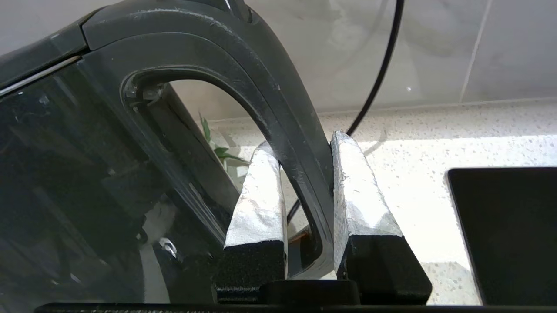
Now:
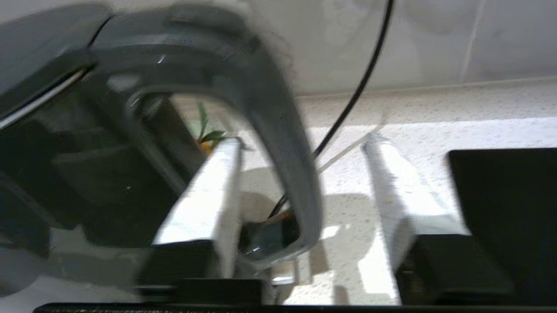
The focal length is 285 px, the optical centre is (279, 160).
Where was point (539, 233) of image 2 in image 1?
[537, 253]
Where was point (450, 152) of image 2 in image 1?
[450, 170]
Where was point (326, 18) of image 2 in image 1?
[331, 41]
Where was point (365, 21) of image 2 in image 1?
[369, 44]
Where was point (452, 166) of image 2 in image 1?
[452, 184]
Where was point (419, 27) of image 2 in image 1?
[421, 50]
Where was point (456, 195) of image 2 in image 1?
[457, 214]
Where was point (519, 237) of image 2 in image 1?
[518, 257]
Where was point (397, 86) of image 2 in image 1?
[399, 104]
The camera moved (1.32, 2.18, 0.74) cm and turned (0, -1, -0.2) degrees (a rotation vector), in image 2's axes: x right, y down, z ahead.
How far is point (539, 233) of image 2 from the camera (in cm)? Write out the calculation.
Match in image 1: (537, 253)
Lens distortion: small
Corrected for the turn = (537, 253) rotated by (0, 1, 0.2) degrees = (546, 255)
Shift in y = 255 - 233 = 22 px
Pixels from centre = 255 - 160 = 95 px
Depth = (focal length * move down - pixels from centre * move ahead) / shift = (285 * 2.18 - 95 * 0.74) / 22 = (621.3 - 70.3) / 22 = 551 / 22 = 25.0 cm
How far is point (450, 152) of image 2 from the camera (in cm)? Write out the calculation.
Match in image 1: (450, 170)
Lens distortion: small
Corrected for the turn = (450, 170) rotated by (0, 1, 0.2) degrees = (457, 171)
Shift in y = 171 - 152 = 19 px
Pixels from centre = 171 - 160 = 11 px
Depth = (focal length * move down - pixels from centre * move ahead) / shift = (285 * 2.18 - 11 * 0.74) / 19 = (621.3 - 8.14) / 19 = 613.16 / 19 = 32.3 cm
